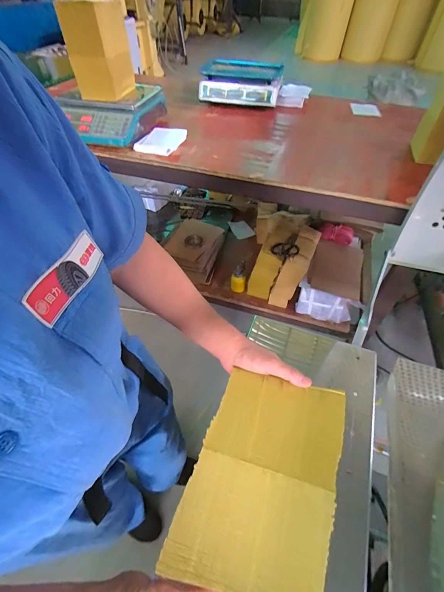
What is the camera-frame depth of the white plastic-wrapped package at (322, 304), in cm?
104.2
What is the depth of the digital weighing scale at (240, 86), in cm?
113.3
